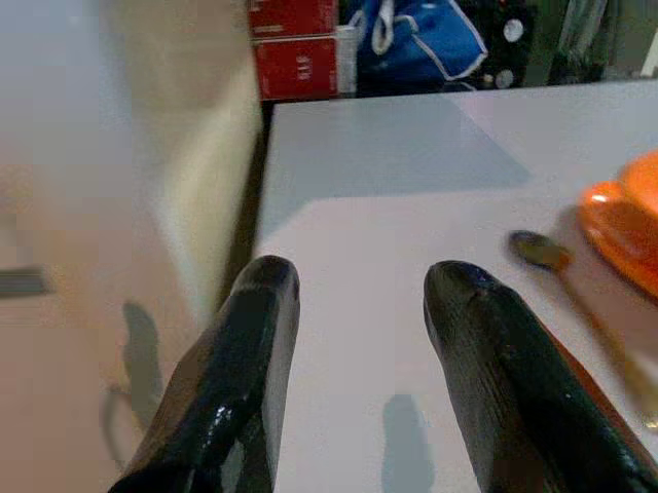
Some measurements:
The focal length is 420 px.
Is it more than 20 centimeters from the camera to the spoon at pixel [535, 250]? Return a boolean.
true
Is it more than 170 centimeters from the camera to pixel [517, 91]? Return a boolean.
false
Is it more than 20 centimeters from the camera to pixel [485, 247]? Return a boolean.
true
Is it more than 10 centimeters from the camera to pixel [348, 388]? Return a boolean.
true
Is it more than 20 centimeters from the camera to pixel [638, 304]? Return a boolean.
true
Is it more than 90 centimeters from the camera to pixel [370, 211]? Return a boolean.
false
